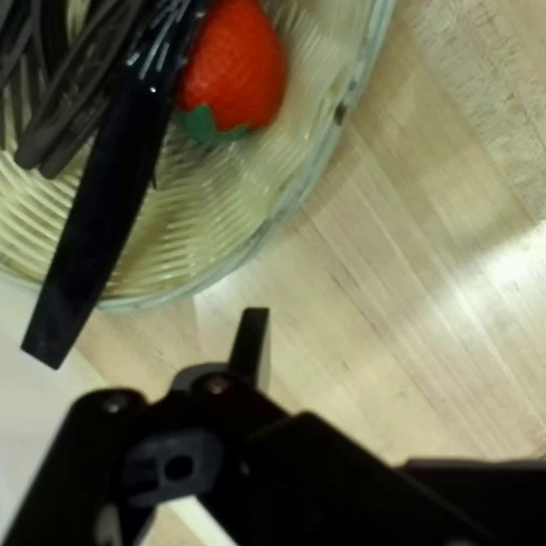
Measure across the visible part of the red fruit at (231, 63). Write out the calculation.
Real span ≈ 3.3 cm
Edge pixels: (194, 49), (285, 83)
Span in the image = √((285 − 194)² + (83 − 49)²) = 97 px
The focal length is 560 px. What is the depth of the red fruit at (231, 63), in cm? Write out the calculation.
Distance from the camera = focal length × real span / span in the image = 560 × 3.3 / 97 = 19.1 cm
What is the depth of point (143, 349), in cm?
26.5
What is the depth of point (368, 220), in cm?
22.6
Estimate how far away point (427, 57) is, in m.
0.20
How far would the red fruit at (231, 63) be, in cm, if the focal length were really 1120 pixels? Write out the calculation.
Distance from the camera = focal length × real span / span in the image = 1120 × 3.3 / 97 = 38.1 cm
